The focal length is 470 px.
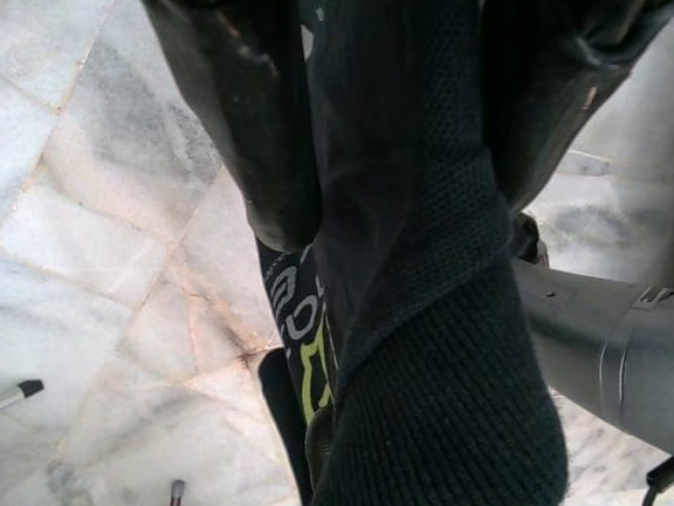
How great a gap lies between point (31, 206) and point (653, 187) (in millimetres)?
1090

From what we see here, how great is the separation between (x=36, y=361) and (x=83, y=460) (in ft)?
0.811

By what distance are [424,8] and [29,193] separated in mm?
871

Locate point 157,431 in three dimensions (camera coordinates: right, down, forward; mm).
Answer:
(-366, 364, 954)

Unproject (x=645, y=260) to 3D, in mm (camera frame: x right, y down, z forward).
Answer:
(601, 15, 891)

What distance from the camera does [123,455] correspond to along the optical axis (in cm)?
97.0

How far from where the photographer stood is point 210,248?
2.691 ft

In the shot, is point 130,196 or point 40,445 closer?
point 130,196

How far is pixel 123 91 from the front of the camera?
2.354 feet

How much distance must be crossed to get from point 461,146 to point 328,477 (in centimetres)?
4.9

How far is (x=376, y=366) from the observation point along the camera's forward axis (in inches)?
2.52

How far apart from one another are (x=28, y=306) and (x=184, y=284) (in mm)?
277

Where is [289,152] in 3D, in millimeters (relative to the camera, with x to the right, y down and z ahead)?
(-7, -14, 66)

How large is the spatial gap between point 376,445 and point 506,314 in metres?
0.024

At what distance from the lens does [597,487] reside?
109.0 centimetres

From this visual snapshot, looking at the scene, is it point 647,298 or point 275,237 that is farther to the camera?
point 647,298

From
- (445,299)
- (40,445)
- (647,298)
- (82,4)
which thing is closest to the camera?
(445,299)

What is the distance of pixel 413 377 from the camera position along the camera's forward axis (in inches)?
2.38

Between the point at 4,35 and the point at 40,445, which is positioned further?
the point at 40,445

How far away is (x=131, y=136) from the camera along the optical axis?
741 millimetres

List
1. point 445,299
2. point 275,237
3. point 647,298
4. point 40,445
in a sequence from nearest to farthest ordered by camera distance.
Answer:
point 445,299 → point 275,237 → point 647,298 → point 40,445

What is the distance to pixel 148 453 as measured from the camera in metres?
0.975

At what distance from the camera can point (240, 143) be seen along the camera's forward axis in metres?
0.065
